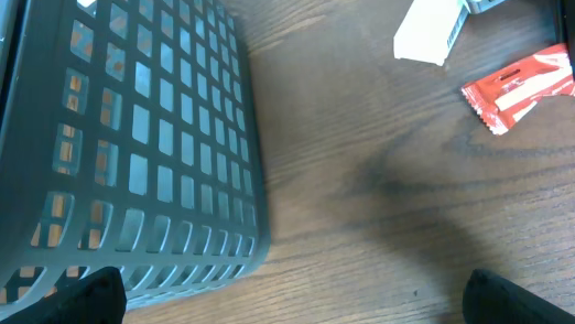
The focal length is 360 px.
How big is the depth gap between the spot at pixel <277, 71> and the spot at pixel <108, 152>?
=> around 245 mm
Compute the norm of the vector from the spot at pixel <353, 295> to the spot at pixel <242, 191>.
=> around 140 mm
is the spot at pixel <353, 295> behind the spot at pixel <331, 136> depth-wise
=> nope
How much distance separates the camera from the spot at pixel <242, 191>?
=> around 347 mm
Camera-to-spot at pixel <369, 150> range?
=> around 354 mm
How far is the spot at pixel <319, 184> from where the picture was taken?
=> around 371 mm
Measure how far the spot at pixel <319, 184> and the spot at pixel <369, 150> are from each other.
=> around 61 mm
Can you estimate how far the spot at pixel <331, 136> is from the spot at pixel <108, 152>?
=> around 233 mm
